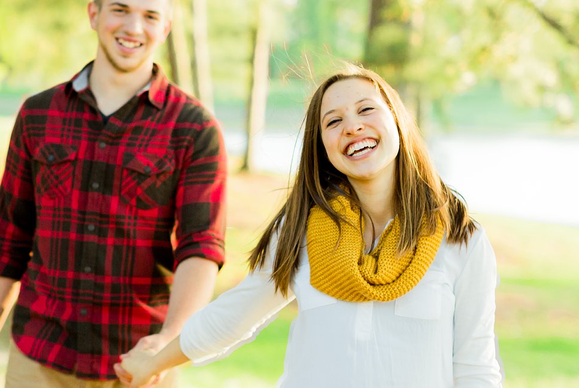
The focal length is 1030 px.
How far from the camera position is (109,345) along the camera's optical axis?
10.5 ft

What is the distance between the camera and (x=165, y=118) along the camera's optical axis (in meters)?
3.35

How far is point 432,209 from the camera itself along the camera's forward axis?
2.51 meters

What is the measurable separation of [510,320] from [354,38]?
44.9 ft

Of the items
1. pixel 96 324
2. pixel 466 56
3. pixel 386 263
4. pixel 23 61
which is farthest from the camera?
pixel 23 61

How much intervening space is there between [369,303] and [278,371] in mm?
9898

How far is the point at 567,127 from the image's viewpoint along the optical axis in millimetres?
11374

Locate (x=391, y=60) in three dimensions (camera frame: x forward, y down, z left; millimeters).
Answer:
(9435, -1204, -916)

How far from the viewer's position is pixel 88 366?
3164mm

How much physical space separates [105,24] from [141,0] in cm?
15

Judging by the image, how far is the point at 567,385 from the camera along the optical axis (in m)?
11.5

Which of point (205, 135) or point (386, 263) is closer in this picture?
point (386, 263)

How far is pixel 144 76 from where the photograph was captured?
11.2ft

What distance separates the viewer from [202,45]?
22.0 meters

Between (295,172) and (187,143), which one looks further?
(187,143)

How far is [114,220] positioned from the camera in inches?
128

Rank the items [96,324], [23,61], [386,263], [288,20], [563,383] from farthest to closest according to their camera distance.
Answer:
1. [288,20]
2. [23,61]
3. [563,383]
4. [96,324]
5. [386,263]

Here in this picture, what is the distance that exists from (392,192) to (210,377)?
8.71 metres

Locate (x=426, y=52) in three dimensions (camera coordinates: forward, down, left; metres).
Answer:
(9.35, -1.26, -1.22)

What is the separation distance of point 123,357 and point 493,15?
7476mm

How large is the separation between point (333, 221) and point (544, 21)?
26.4 feet

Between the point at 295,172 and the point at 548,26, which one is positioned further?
the point at 548,26

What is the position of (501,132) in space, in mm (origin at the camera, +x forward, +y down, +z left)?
(60885, -3586, -12293)
